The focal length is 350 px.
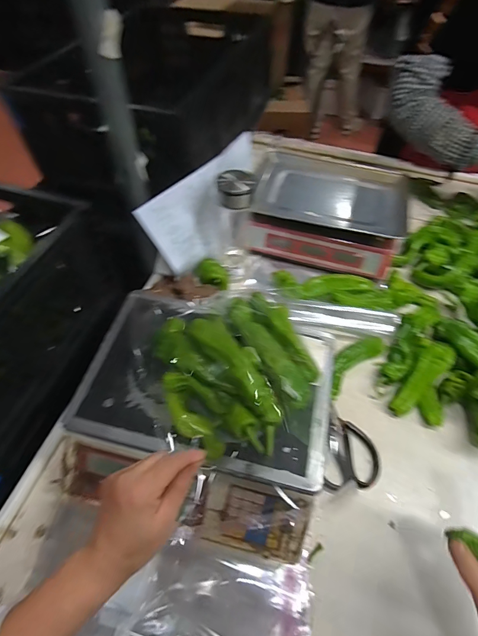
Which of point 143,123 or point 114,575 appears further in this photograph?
point 143,123

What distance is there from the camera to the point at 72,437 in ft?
1.547

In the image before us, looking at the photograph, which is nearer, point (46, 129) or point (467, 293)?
point (467, 293)

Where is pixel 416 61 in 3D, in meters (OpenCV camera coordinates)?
(0.365, -0.526, 0.715)

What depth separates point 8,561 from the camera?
454 millimetres

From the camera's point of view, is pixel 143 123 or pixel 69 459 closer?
pixel 69 459

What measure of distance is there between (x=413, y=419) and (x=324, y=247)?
1.236ft

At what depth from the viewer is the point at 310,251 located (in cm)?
75.5

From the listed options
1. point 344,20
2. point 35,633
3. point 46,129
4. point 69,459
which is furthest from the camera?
point 344,20

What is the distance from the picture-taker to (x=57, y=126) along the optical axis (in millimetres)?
834

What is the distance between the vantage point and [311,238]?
0.744 m

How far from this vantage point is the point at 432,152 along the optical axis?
0.761m

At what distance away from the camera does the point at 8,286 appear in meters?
0.434

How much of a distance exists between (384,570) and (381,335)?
0.366 meters

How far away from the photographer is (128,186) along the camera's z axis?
60.5cm

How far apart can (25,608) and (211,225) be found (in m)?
0.586

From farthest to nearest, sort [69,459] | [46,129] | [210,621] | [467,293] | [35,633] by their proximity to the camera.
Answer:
[46,129], [467,293], [69,459], [210,621], [35,633]

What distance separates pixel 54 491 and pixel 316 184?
760mm

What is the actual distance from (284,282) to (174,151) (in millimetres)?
364

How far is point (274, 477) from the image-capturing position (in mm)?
427

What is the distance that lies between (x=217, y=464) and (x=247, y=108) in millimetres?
896

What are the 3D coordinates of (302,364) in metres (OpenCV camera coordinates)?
(0.082, 0.059, 0.448)

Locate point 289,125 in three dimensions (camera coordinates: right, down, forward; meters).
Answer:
(0.292, -1.115, 2.019)
